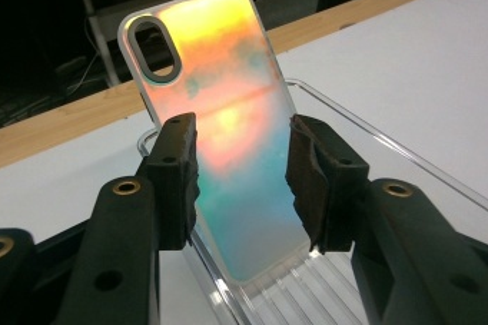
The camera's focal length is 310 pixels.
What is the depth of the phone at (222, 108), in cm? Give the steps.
Actual size ≈ 15.0 cm
Edge pixels: (176, 1), (287, 257)
Size in pixels = √((287 - 176)² + (257 - 1)²) = 279 px
Depth = focal length × actual size / size in pixels = 310 × 15.0 / 279 = 16.7 cm
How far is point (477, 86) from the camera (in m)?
0.289
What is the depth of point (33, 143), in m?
0.307
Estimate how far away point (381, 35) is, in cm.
38.2
